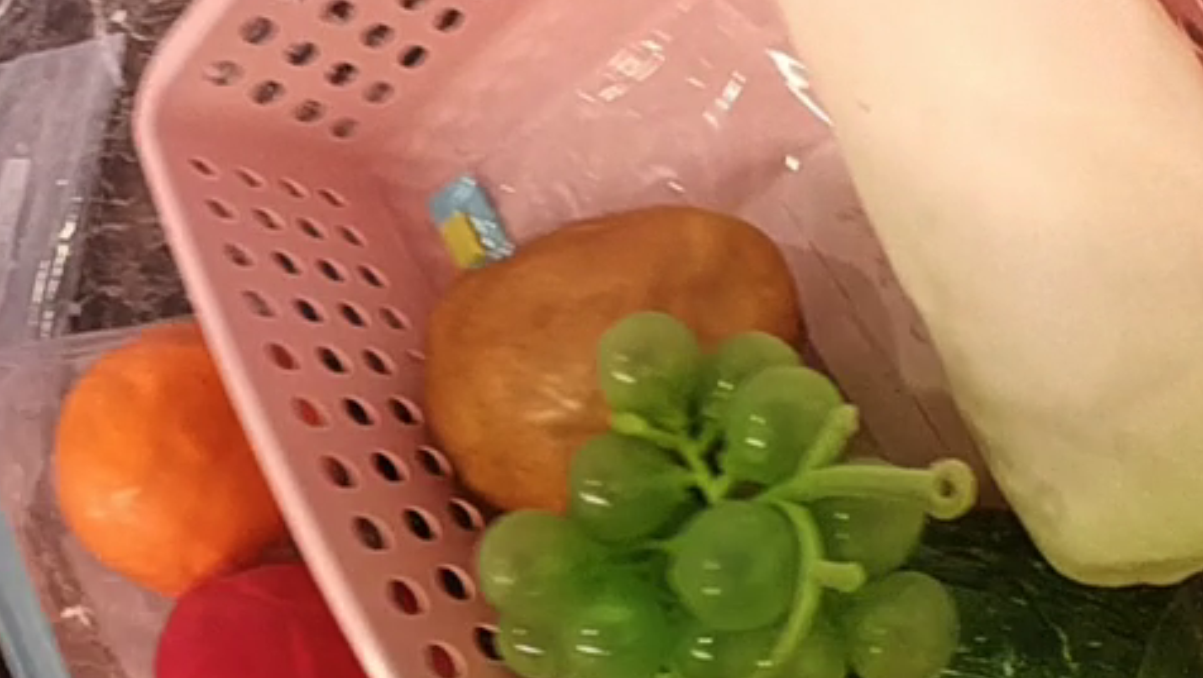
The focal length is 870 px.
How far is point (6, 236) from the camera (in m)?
0.365
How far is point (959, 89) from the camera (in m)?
0.124
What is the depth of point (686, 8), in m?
0.220
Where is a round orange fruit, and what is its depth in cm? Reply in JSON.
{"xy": [160, 481], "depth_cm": 18.7}
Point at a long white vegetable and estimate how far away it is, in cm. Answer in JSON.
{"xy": [1047, 165], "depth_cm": 11.4}
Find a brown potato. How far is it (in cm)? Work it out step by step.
Location: (514, 400)
Edges: (440, 443), (747, 225)
Apparent size = sqrt((747 - 440)^2 + (443 - 225)^2) = 377 px
Real size ≈ 7.9 cm
Distance = focal length * real size / apparent size = 870 * 7.9 / 377 = 18.2 cm
